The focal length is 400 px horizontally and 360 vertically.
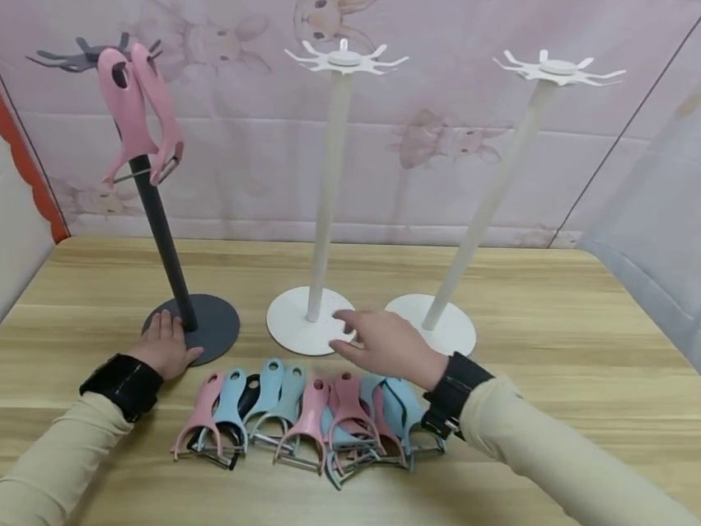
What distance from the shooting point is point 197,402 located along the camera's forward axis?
1.506 ft

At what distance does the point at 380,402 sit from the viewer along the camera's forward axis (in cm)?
50.5

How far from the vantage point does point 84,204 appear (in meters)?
0.63

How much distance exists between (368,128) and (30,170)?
53.6cm

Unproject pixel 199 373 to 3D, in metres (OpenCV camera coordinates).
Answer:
(-0.197, 0.161, 0.499)

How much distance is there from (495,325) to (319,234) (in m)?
0.34

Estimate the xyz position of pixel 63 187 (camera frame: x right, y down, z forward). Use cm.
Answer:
(-47.7, -14.0, 59.9)

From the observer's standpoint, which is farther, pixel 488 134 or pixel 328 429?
pixel 488 134

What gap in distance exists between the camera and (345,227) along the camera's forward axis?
0.74m

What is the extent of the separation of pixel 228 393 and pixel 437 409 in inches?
9.75

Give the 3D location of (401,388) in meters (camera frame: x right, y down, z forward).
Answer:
(0.064, 0.178, 0.524)

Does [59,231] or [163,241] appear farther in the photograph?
[59,231]

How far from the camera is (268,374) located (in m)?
0.51

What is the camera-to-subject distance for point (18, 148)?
530 millimetres

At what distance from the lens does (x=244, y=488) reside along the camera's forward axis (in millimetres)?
420

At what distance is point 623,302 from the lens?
71.4 cm

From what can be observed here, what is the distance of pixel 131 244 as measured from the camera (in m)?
0.66

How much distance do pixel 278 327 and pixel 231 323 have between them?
0.227 ft

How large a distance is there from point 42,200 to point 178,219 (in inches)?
8.79

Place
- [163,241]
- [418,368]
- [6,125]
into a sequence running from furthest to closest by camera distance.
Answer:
[6,125]
[163,241]
[418,368]

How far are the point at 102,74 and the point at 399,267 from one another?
1.894ft

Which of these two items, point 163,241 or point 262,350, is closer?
point 163,241

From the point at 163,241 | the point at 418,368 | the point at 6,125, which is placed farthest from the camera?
the point at 6,125
